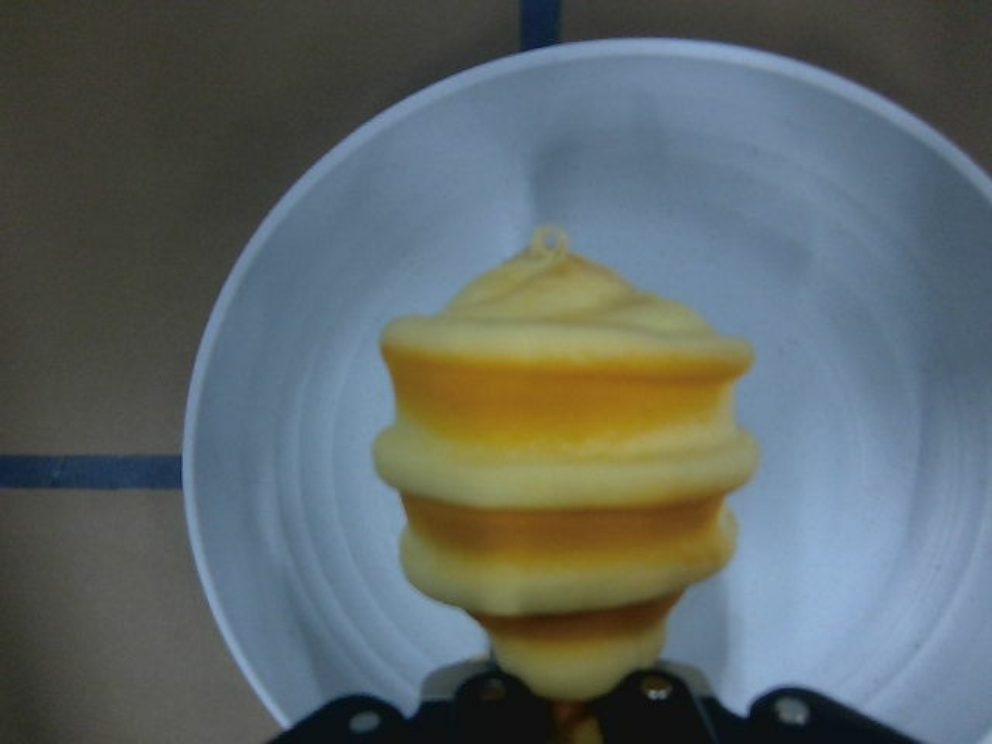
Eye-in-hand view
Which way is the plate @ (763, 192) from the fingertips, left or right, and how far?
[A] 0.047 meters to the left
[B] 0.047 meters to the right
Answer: B
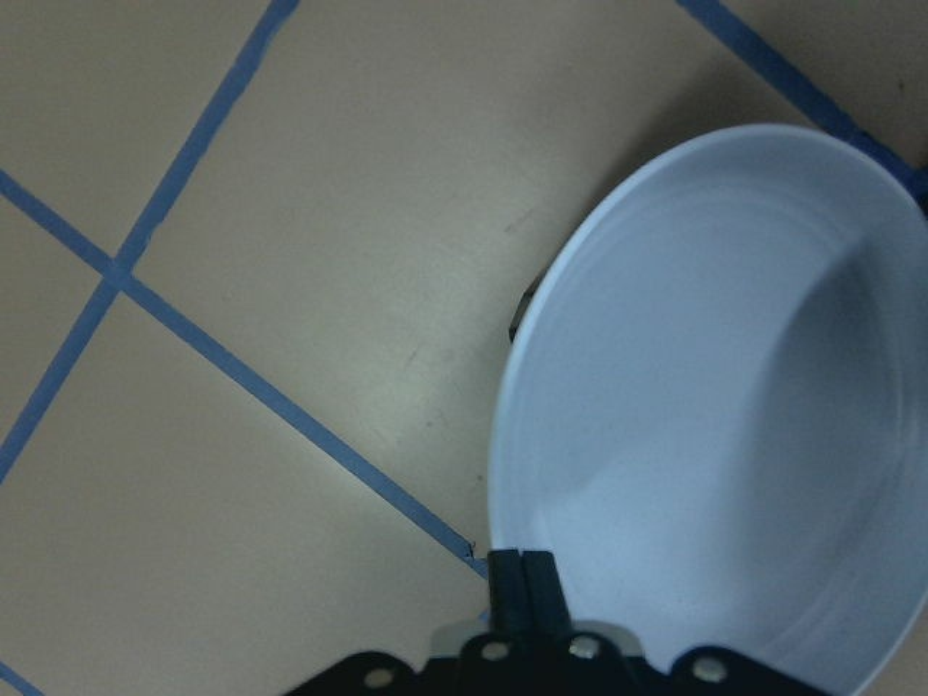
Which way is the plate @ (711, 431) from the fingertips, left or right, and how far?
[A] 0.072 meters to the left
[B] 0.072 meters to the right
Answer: B
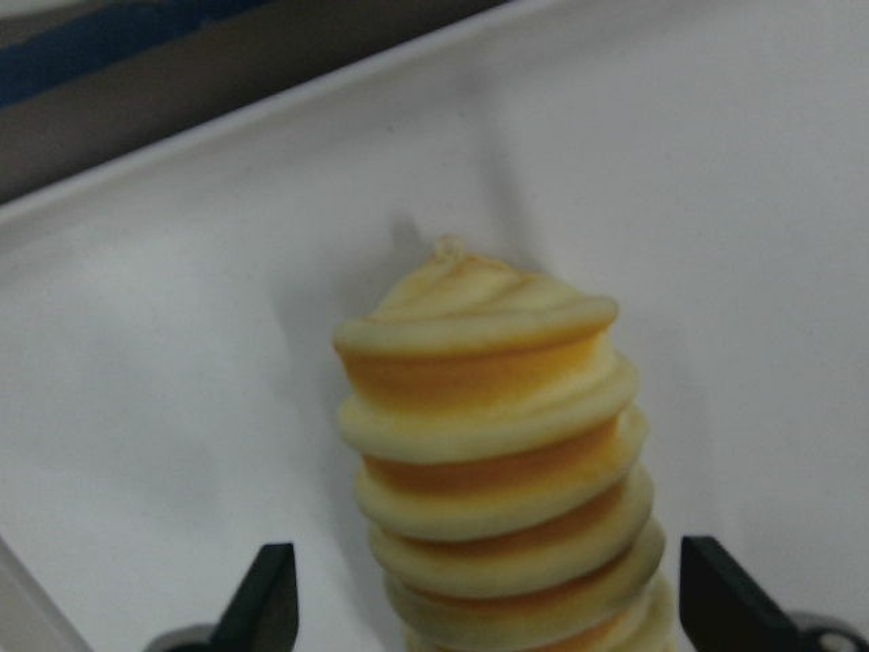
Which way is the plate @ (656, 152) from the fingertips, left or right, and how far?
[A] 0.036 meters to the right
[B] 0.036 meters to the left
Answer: A
